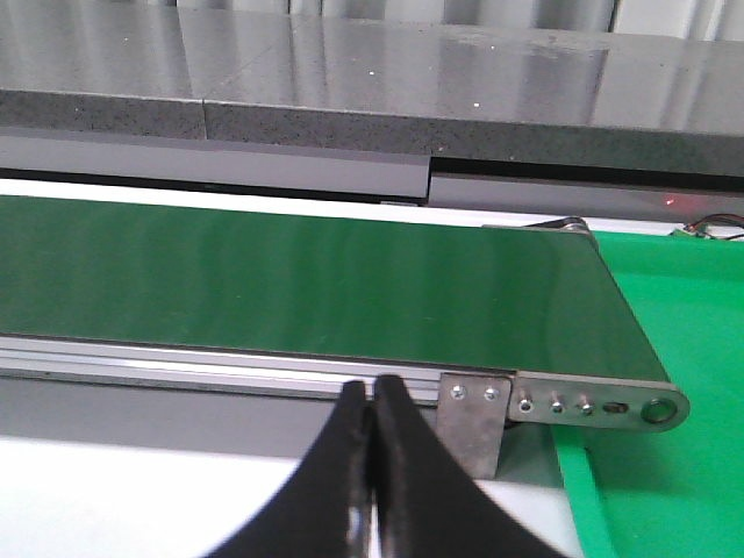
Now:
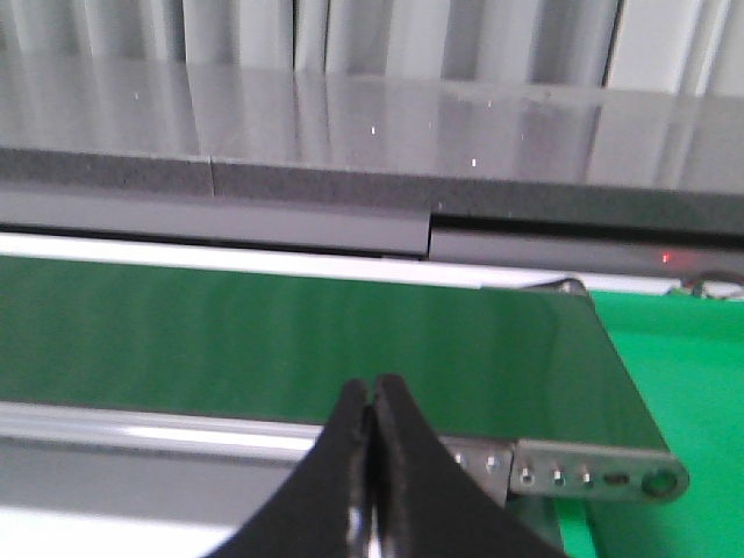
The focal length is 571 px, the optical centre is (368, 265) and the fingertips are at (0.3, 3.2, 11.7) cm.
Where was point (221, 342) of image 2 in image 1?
[219, 280]
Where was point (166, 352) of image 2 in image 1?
[164, 289]
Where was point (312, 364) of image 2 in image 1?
[311, 300]
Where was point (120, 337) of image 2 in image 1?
[116, 274]
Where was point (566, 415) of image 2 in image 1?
[566, 348]
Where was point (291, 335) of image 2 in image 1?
[289, 273]
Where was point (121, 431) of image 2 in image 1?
[121, 363]
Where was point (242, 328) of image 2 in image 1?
[240, 266]
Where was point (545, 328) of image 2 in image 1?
[546, 266]
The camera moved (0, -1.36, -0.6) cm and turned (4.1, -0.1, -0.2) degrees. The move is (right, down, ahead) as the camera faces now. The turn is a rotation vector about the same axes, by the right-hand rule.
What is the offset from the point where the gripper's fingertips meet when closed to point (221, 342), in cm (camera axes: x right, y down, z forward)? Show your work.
Match in image 1: (219, 280)
Lens distortion: small
Without the rotation = (219, 280) rotated by (-4.1, 0.1, 0.2) degrees = (219, 320)
Shift in y = 320 - 342 = -22 px
Pixels from centre = 320 - 265 = 55 px
Depth = (focal length * move down - pixels from centre * move ahead) / shift = (571 * (-1.36) - 55 * (-0.6)) / (-22) = (-776.56 - (-33)) / (-22) = -743.56 / (-22) = 33.8 cm
Right of the camera = (x - centre x) * depth / focal length = (221 - 368) * 33.8 / 571 = -8.7 cm
Down from the camera = (y - centre y) * depth / focal length = (342 - 265) * 33.8 / 571 = 4.6 cm
Offset = (right, down, depth) - fingertips = (-8.7, 4.6, 33.8) - (0.3, 3.2, 11.7) = (-9.0, 1.4, 22.1) cm
Between the fingers? no
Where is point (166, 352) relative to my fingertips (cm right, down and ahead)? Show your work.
Match in image 1: (164, 289)
Lens distortion: small
Without the rotation = (164, 289) rotated by (-4.1, 0.1, 0.2) degrees = (164, 329)
Shift in y = 329 - 352 = -23 px
Pixels from centre = 329 - 265 = 64 px
Depth = (focal length * move down - pixels from centre * move ahead) / shift = (571 * (-1.36) - 64 * (-0.6)) / (-23) = (-776.56 - (-38.4)) / (-23) = -738.16 / (-23) = 32.1 cm
Right of the camera ~ -11.2 cm
Down from the camera ~ 4.9 cm
Offset = (right, down, depth) - fingertips = (-11.2, 4.9, 32.1) - (0.3, 3.2, 11.7) = (-11.5, 1.7, 20.4) cm
Between the fingers? no
